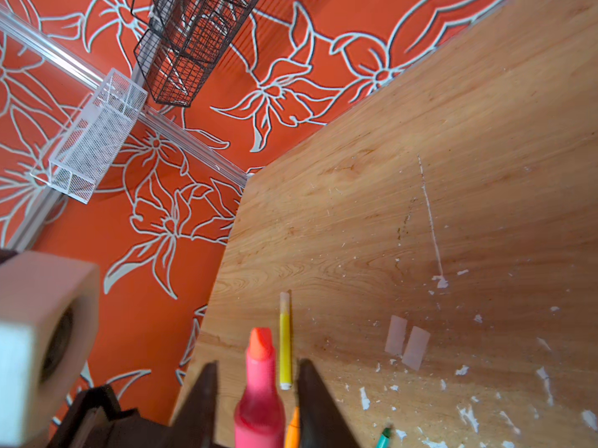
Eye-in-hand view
- To make 'the yellow pen at pixel (285, 343) is ___ the camera than the pink pen at pixel (260, 409)' false, which would you put in the blank, farther from or closer to?
= closer to
- Suppose you list the objects from nearest to farthest relative to the camera. Is the yellow pen at pixel (285, 343) listed later than the pink pen at pixel (260, 409)?
= yes
